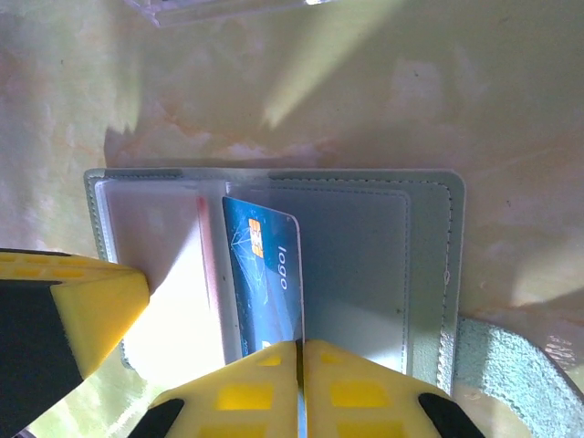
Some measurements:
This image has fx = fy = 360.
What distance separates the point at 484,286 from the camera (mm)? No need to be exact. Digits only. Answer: 96
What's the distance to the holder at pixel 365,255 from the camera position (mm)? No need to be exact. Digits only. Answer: 104
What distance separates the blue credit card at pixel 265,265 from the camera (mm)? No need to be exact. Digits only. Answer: 101
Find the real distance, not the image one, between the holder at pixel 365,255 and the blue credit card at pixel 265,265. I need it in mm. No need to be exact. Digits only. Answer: 29
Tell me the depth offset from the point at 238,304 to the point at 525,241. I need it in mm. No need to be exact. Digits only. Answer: -37
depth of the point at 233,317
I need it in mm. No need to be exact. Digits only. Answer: 134
